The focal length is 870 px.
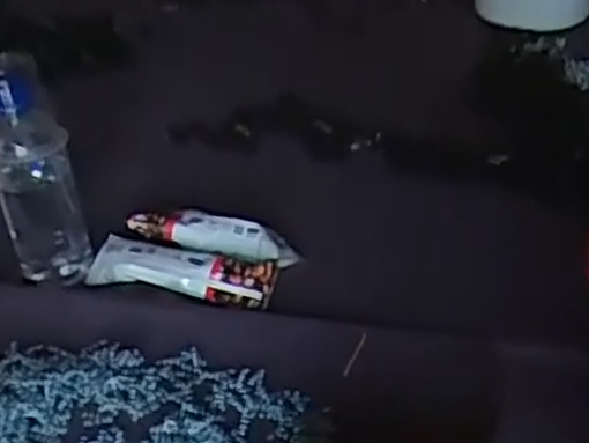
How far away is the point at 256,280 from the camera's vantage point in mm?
684

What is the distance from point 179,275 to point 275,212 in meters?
0.219

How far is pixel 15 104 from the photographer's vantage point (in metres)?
0.655

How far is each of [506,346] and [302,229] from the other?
320 millimetres

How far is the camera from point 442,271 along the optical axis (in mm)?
862

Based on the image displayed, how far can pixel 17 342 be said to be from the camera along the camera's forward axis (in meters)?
0.634

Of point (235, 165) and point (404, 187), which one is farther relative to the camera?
point (235, 165)

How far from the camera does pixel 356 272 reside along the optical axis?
0.891m

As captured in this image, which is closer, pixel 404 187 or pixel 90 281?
pixel 90 281

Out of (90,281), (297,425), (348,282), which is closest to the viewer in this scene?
(297,425)

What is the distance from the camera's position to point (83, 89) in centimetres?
93.2

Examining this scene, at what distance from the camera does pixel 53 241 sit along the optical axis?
2.464ft

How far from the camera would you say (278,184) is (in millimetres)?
875

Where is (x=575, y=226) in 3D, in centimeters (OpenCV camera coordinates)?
(26.5, 0.4, 81.5)

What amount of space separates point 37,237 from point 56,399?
0.667ft

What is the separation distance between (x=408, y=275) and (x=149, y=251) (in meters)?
0.287

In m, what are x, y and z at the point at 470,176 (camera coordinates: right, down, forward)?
(0.164, -0.042, 0.812)

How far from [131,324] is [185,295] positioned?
0.060 metres

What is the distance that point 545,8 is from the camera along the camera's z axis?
44.52 inches

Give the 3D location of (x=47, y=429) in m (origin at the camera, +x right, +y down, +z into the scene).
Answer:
(-0.159, 0.134, 0.561)

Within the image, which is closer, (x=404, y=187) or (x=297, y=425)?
(x=297, y=425)

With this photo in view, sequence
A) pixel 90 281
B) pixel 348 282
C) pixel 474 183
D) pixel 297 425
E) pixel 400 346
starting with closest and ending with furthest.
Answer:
pixel 297 425 < pixel 400 346 < pixel 90 281 < pixel 474 183 < pixel 348 282

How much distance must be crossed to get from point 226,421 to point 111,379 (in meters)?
0.088
